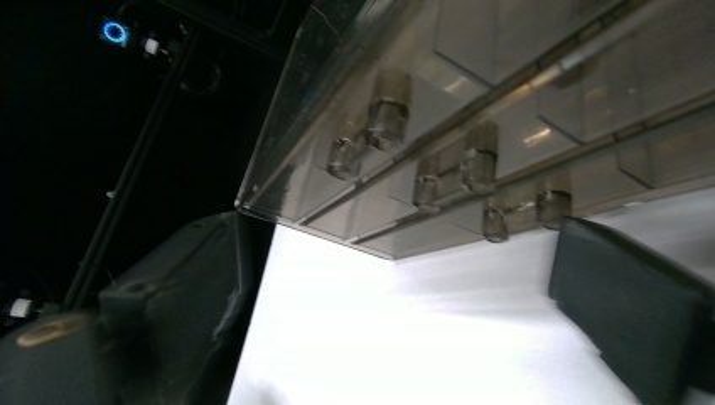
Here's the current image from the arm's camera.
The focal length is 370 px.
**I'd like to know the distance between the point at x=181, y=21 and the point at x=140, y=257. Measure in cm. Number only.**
77.7

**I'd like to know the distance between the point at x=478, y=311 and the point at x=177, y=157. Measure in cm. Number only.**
119.7

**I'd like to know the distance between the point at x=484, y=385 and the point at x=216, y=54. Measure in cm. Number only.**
139.5

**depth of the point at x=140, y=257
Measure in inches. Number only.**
41.2

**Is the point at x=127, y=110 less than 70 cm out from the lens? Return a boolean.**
false

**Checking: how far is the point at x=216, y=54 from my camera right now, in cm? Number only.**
128.5

